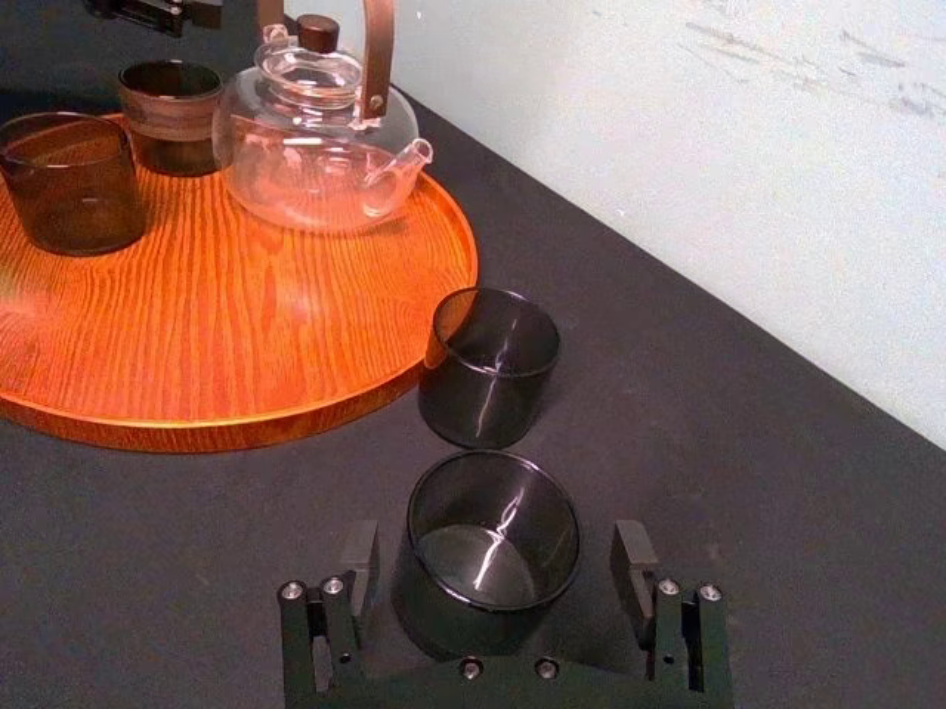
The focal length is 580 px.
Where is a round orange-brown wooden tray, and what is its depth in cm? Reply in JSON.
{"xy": [234, 331], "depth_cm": 32.4}
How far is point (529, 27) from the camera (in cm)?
48.6
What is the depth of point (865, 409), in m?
0.384
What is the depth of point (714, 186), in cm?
42.5
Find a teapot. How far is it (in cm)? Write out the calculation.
Position in the image: (320, 151)
Opposite edges: (292, 36), (344, 230)
Span in pixels = sqrt((344 - 292)^2 + (230 - 36)^2) = 201 px
Real span ≈ 12.8 cm
Distance from the camera = focal length * real span / span in pixels = 580 * 12.8 / 201 = 36.9 cm
